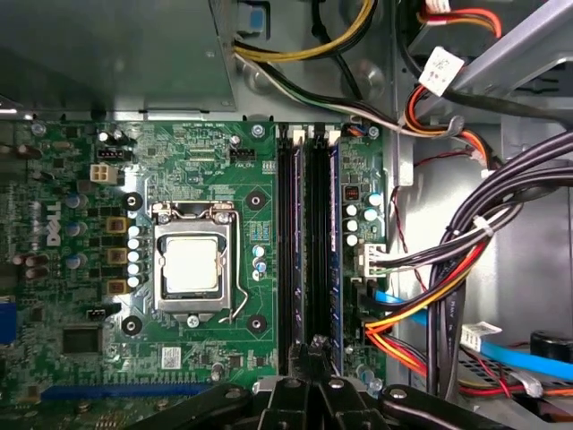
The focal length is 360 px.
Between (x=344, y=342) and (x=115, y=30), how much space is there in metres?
0.191

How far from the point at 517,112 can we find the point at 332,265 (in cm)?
11.8

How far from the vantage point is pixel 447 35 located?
208mm

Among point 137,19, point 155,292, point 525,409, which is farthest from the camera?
point 155,292

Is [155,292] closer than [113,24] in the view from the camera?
No

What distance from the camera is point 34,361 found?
0.208 meters

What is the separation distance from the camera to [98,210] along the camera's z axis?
21.3 cm

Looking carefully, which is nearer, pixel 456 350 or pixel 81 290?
pixel 456 350

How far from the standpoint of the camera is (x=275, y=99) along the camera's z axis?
0.231m

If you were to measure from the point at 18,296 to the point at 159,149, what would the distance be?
0.396 ft

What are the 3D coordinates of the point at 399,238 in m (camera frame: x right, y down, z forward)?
(0.076, 0.012, 0.236)

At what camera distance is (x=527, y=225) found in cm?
24.9

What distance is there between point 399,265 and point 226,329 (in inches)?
4.28

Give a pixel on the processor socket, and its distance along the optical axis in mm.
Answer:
(192, 265), 209 mm

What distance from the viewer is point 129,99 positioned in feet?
0.678

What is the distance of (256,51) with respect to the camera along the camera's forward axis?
20.2 centimetres

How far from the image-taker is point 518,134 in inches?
7.23

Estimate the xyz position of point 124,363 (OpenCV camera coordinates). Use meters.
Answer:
(-0.096, 0.086, 0.211)

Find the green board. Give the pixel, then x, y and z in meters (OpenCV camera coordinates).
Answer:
[198,170], at (-0.053, -0.030, 0.217)
